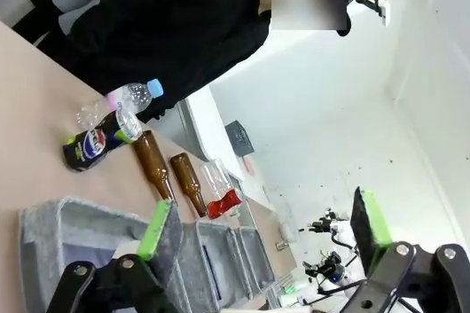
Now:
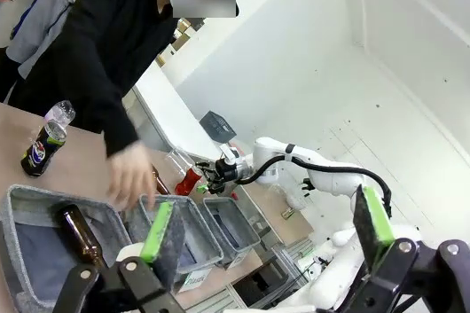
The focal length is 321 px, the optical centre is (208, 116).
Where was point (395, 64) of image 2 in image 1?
[422, 126]
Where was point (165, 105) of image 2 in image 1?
[202, 105]
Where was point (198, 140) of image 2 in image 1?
[225, 151]
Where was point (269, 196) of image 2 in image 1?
[269, 223]
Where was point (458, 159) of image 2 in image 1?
[451, 234]
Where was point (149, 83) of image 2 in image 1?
hidden
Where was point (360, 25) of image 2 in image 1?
[400, 78]
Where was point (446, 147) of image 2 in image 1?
[443, 220]
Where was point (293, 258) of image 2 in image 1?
[277, 292]
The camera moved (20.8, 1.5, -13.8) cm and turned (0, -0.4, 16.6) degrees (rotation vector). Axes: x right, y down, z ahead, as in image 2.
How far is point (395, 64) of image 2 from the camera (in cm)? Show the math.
Same point in image 1: (422, 126)
Lens distortion: too large to triangulate
Depth ≈ 295.9 cm
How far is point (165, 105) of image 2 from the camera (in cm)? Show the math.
Same point in image 1: (202, 105)
Lens distortion: small
With the camera's turn undone = (202, 105) rotated by (0, 0.4, -16.6) degrees = (201, 107)
Disparity in x = 201 - 165 = 36 px
Pixels from centre = 201 - 208 = -7 px
Depth = (focal length × move right - pixels from centre × move ahead) / disparity = (321 × 20.8 - (-7) × (-13.8)) / 36 = (6676.8 - 96.6) / 36 = 6580.2 / 36 = 182.8 cm
